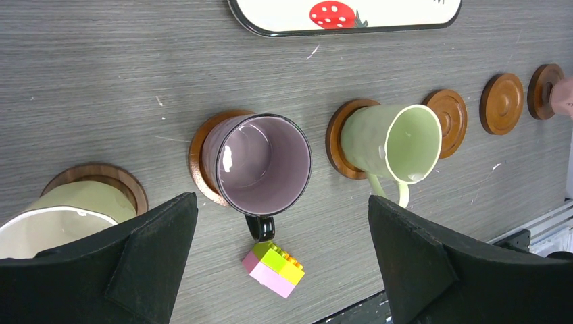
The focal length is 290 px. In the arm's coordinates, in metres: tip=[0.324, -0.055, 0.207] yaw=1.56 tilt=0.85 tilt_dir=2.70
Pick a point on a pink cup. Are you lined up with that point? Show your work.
Pink cup: pixel (255, 153)
Spot straight below the gripper: (209, 160)
Offset right in the image ≈ 0.054 m
Offset up in the image ≈ 0.007 m
Image right, in the arm's axes = (cos(yaw), sin(yaw)) = (cos(1.56), sin(1.56)) = (0.011, 1.000)
Image up, in the arm's axes = (-sin(yaw), cos(yaw)) = (-1.000, 0.011)
Move = offset right × image right + offset up × image up = 0.054 × (0.011, 1.000) + 0.007 × (-1.000, 0.011) = (-0.006, 0.054) m
Goal = tip + move = (0.324, -0.055) + (-0.006, 0.054) = (0.318, -0.001) m
Distance to move = √((-0.006)² + 0.054²) = 0.054 m
Lined up (within 0.02 m)? 0.054 ≥ 0.02, so no
